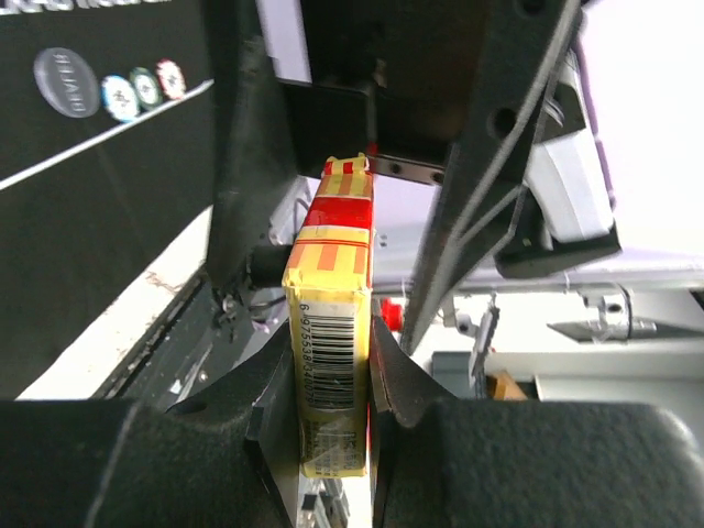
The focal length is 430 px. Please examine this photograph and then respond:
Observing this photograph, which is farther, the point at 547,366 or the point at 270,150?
the point at 547,366

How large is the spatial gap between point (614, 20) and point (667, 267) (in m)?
0.449

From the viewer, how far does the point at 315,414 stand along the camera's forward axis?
0.115 m

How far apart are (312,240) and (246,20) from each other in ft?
0.271

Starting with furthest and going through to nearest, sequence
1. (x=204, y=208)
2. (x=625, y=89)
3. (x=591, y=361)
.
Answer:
(x=591, y=361) > (x=625, y=89) > (x=204, y=208)

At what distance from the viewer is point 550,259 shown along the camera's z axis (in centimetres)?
43.9

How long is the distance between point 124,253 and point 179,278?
84 mm

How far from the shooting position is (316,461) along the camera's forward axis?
0.123 meters

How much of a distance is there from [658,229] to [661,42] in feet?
1.015

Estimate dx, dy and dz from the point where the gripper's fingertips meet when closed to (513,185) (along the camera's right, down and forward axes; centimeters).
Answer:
(6.5, -5.0, 1.1)

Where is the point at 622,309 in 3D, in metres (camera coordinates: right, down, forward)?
(0.492, 0.074, 0.789)

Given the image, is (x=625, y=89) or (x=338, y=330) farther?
(x=625, y=89)

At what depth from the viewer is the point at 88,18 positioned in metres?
0.356

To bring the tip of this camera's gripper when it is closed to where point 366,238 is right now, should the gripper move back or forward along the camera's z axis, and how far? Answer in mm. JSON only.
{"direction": "back", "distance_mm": 35}

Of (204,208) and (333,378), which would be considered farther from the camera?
(204,208)

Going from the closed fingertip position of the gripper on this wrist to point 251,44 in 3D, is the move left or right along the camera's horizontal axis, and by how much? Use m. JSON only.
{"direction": "left", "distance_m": 0.029}

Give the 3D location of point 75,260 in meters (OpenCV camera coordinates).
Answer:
(-0.221, -0.007, 0.336)

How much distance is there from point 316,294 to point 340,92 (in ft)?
0.343

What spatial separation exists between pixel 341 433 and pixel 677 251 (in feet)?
2.856

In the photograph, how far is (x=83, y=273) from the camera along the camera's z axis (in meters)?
0.343

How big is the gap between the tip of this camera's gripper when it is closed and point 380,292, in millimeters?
764

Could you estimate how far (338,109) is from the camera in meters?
0.176

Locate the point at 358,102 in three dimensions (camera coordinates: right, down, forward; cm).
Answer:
(0.1, -6.6, 17.0)

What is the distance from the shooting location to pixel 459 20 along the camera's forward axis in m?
0.134

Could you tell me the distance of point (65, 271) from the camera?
32.7 cm

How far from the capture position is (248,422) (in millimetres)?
68

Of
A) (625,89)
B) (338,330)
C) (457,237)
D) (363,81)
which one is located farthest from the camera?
(625,89)
